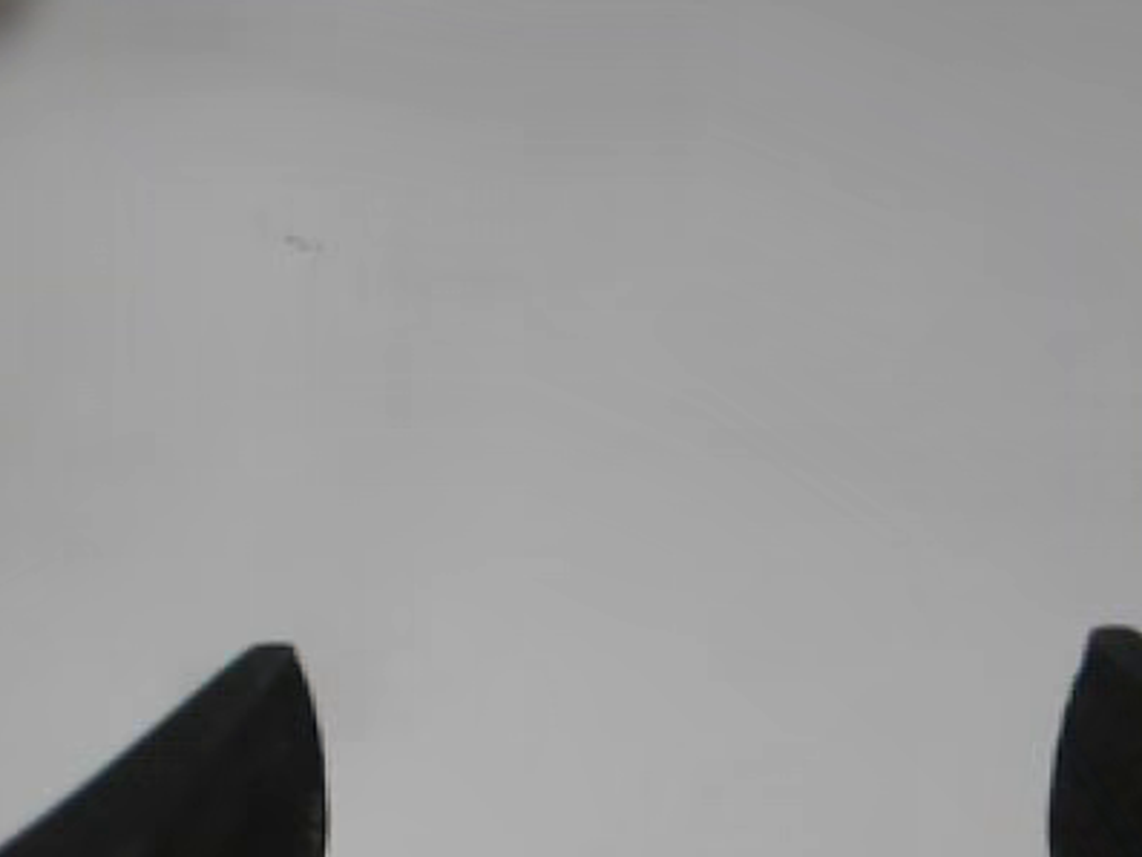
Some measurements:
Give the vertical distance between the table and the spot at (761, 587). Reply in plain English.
Its height is 0.0 inches.
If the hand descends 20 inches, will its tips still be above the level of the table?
no
